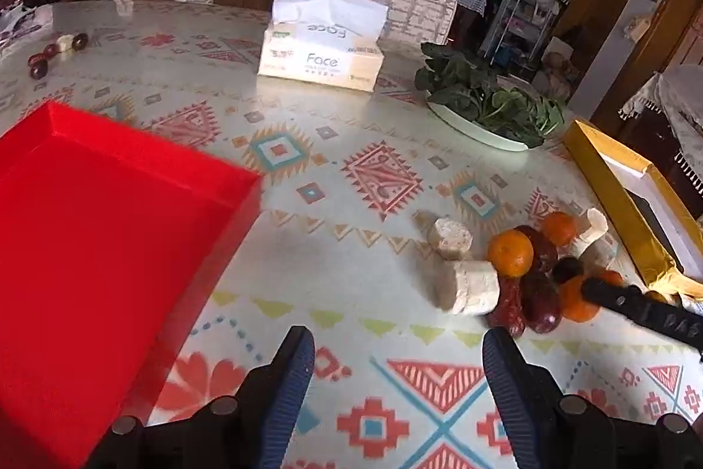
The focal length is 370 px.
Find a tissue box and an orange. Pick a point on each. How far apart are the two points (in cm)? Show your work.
Tissue box: pixel (336, 56), depth ≈ 36.3 cm
Orange: pixel (510, 251), depth ≈ 25.2 cm
Difference in the image plane ≈ 25.8 cm
Depth difference = 36.3 - 25.2 = 11.1 cm
Total distance = sqrt(difference in the image plane^2 + depth difference^2) = sqrt(25.8^2 + 11.1^2) = 28.1 cm
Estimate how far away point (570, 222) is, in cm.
31.5
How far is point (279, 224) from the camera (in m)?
0.235
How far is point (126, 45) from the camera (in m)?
0.335
